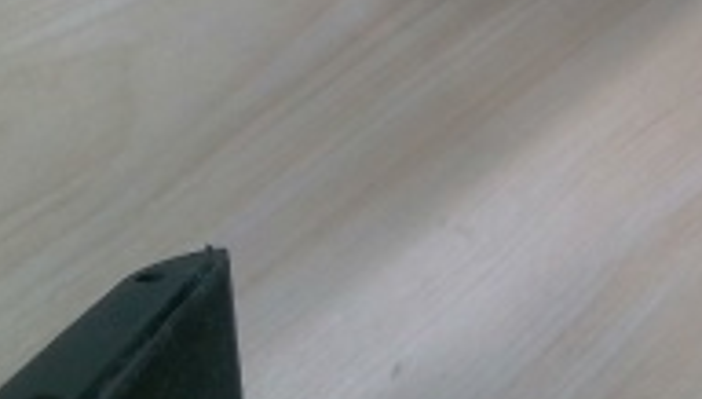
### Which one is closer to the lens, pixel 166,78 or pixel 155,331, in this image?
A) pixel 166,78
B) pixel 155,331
B) pixel 155,331

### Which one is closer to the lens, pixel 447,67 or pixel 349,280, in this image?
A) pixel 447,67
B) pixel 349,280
B) pixel 349,280

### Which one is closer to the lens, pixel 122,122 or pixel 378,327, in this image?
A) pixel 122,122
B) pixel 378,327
B) pixel 378,327

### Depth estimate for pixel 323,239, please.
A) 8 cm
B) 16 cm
B) 16 cm

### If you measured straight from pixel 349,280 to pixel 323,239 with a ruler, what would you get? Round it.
1 cm

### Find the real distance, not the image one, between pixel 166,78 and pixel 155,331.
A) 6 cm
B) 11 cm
B) 11 cm

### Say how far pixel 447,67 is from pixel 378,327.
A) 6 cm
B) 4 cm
A) 6 cm

